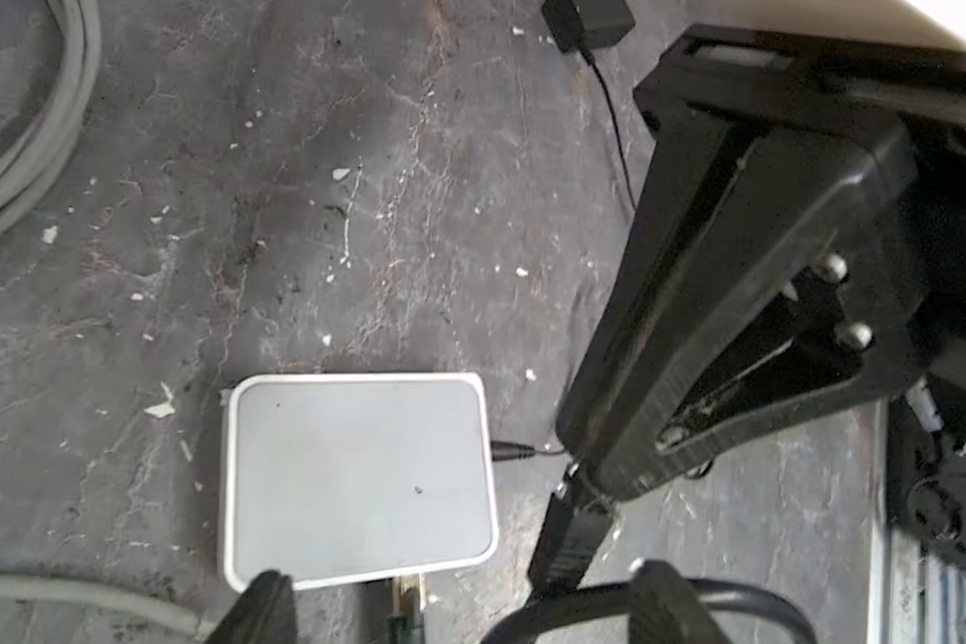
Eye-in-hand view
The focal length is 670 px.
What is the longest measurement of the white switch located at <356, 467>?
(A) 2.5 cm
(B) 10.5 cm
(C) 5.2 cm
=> (B) 10.5 cm
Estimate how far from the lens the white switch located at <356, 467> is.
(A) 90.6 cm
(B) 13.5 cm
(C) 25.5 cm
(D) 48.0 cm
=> (C) 25.5 cm
